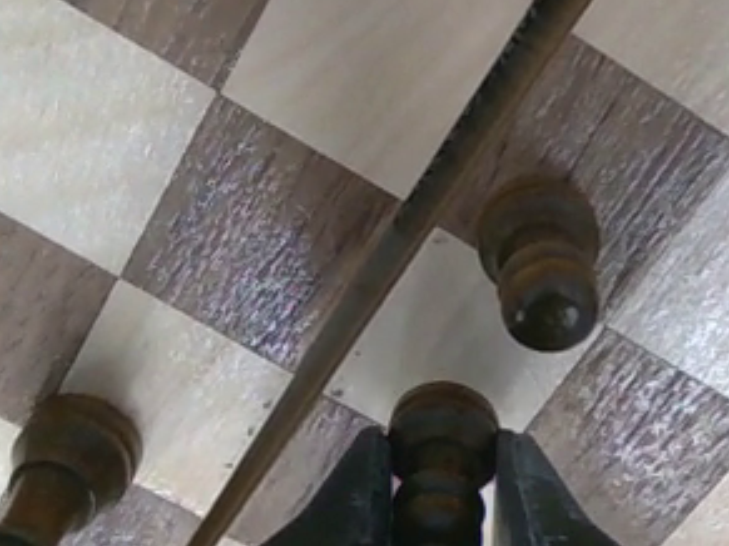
the board at (359, 38) camera distance:
136 mm
point-to-point distance the surface at (88, 429)–the dark pawn at (439, 474):
53 mm
true distance the board at (359, 38) to the surface at (422, 499):
57 mm
the surface at (266, 289) ↔ the surface at (241, 123) distance:
23 mm
